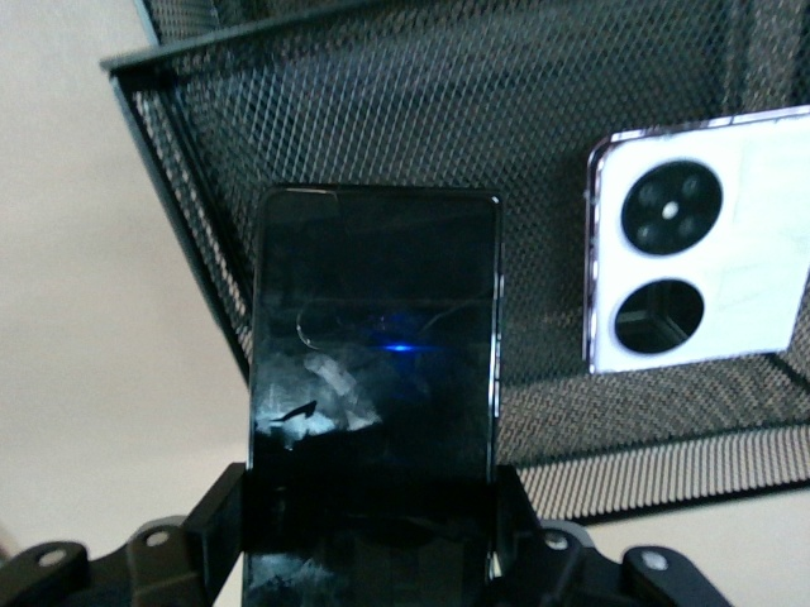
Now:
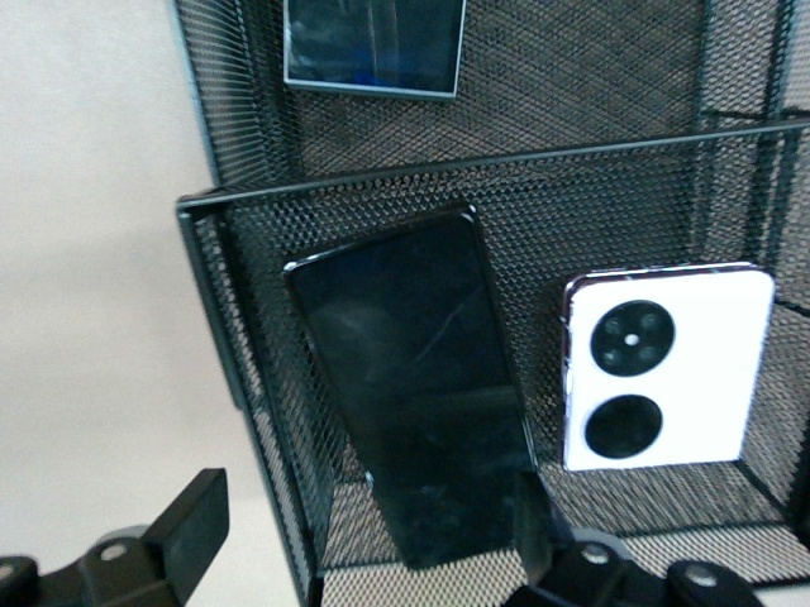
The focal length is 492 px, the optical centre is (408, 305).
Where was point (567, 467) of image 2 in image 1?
[594, 367]
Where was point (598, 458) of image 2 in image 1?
[629, 355]
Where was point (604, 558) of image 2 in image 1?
on the gripper
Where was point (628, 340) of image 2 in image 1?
[665, 212]
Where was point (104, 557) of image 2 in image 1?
on the gripper
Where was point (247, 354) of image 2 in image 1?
[223, 260]
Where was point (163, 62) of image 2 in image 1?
out of view
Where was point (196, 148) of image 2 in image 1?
hidden
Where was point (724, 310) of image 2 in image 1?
[783, 165]
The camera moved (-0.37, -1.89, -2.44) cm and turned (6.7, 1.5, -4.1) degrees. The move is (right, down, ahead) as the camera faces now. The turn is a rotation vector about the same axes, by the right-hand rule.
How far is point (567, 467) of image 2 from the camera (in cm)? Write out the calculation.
In image 1: (594, 367)
Lens distortion: small
Without the rotation = (594, 367) rotated by (-6.7, -1.5, 4.1) degrees = (577, 439)
Shift in y = 439 − 467 = -28 px
Pixels from centre = 439 − 305 = 134 px
Depth = (focal length × move down − pixels from centre × move ahead) ÷ shift = (492 × (-1.89) − 134 × (-2.44)) ÷ (-28) = (-929.88 − (-326.96)) ÷ (-28) = -602.92 ÷ (-28) = 21.5 cm
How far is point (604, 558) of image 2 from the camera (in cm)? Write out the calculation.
In image 1: it moves with the camera, so can't triangulate
Estimated depth ≈ 10.3 cm
